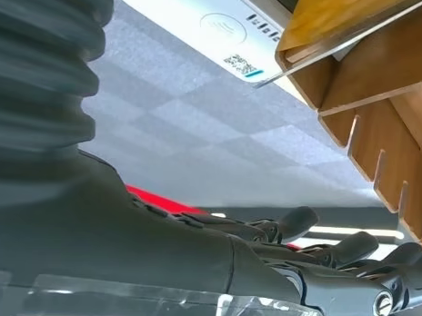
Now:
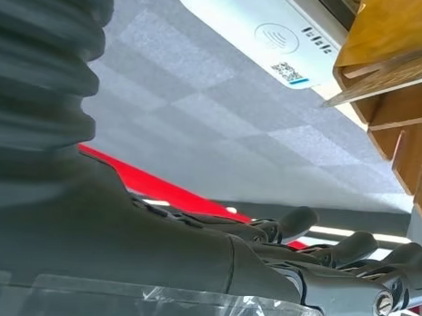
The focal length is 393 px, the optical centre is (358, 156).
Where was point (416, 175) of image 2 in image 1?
[375, 160]
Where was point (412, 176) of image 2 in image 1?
[370, 161]
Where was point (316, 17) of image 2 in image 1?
[259, 3]
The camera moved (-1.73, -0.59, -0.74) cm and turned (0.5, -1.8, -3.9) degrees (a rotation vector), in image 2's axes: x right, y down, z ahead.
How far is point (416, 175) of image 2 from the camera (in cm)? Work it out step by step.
In image 1: (375, 160)
Lens distortion: small
With the camera's turn undone = (375, 160) rotated by (-0.5, 1.8, 3.9) degrees = (387, 165)
Parallax in x = 387 − 416 = -29 px
Pixels from centre = 387 − 358 = 29 px
Depth = (focal length × move right − pixels from centre × move ahead) ÷ parallax = (393 × (-1.73) − 29 × (-0.74)) ÷ (-29) = (-679.89 − (-21.46)) ÷ (-29) = -658.43 ÷ (-29) = 22.7 cm
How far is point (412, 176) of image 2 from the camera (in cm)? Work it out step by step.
In image 1: (370, 161)
Lens distortion: small
With the camera's turn undone = (370, 161) rotated by (-0.5, 1.8, 3.9) degrees = (382, 166)
Parallax in x = 382 − 412 = -30 px
Pixels from centre = 382 − 358 = 24 px
Depth = (focal length × move right − pixels from centre × move ahead) ÷ parallax = (393 × (-1.73) − 24 × (-0.74)) ÷ (-30) = (-679.89 − (-17.76)) ÷ (-30) = -662.13 ÷ (-30) = 22.1 cm
